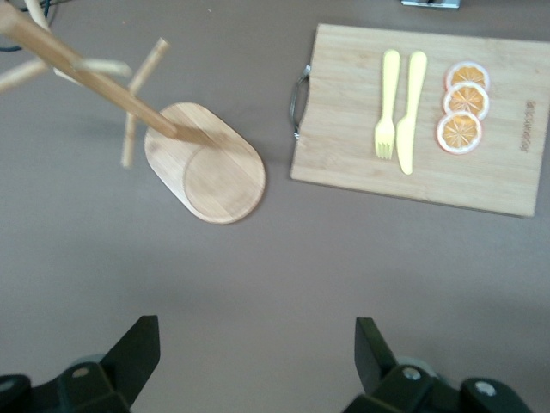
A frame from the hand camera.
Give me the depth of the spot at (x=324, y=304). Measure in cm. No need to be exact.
Approximately 48 centimeters
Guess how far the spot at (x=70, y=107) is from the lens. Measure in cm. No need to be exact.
Approximately 57 centimeters
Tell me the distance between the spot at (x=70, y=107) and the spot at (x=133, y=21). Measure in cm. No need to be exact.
Approximately 18 centimeters
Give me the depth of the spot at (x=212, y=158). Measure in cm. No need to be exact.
Approximately 51 centimeters
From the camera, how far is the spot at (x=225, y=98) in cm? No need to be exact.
Approximately 53 centimeters
